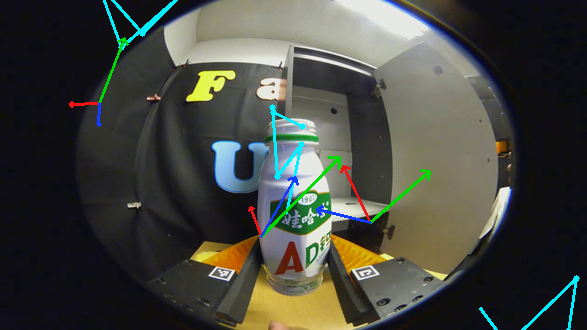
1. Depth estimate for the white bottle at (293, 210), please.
80 millimetres
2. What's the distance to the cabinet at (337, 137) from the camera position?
319 millimetres
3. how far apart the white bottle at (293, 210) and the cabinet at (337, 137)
280 millimetres
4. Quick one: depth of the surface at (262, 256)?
99 millimetres
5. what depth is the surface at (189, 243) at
385 millimetres
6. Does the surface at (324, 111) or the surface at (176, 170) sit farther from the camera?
the surface at (176, 170)
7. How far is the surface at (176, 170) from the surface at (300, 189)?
529 millimetres
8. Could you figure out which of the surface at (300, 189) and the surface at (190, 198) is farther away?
the surface at (190, 198)
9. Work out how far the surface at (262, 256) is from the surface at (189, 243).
536 millimetres
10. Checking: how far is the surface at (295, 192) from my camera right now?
80 millimetres
